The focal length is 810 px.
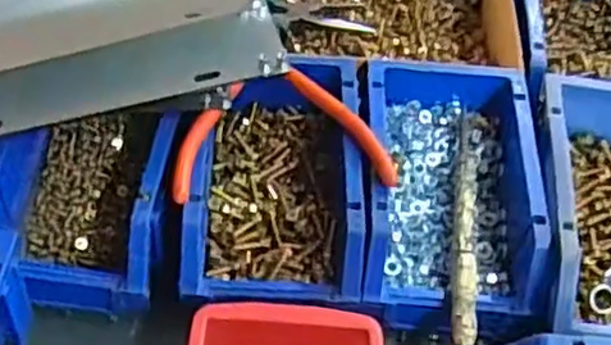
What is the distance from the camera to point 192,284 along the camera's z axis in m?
0.441

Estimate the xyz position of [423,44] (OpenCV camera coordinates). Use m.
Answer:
(0.090, -0.098, 0.628)

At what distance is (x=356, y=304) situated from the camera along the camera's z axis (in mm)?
447

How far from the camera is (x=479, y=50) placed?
0.618 metres

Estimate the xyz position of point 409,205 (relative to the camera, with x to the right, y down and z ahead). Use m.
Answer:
(0.064, 0.021, 0.503)

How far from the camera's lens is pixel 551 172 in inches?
18.52

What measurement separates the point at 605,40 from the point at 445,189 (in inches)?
7.99

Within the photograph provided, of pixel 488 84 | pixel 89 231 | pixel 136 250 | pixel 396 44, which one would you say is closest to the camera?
pixel 136 250

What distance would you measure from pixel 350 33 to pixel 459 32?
89 millimetres

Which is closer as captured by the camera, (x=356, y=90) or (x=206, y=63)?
(x=206, y=63)

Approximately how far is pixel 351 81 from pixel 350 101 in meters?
0.019

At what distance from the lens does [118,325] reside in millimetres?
470

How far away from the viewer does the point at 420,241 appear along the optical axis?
0.486 metres

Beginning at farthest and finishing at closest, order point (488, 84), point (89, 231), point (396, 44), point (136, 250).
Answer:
point (396, 44) → point (488, 84) → point (89, 231) → point (136, 250)

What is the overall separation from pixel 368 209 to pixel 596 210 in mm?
167

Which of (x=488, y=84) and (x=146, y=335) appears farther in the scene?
(x=488, y=84)

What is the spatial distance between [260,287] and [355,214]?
6.7 centimetres

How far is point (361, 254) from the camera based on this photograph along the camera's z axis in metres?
0.442

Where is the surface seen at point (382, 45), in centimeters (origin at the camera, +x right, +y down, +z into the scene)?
(5.7, -9.4, 60.8)

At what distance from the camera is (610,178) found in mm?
531

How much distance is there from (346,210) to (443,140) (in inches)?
4.57

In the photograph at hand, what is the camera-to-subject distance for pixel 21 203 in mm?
483
